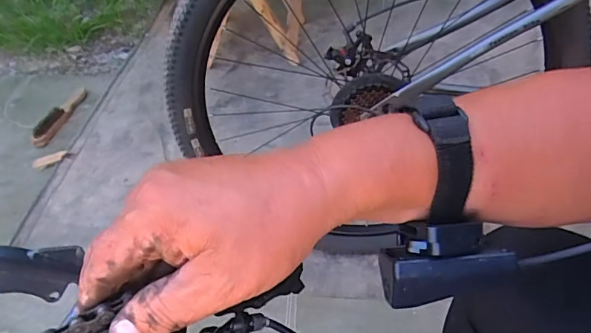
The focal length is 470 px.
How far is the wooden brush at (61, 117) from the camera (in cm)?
131.8
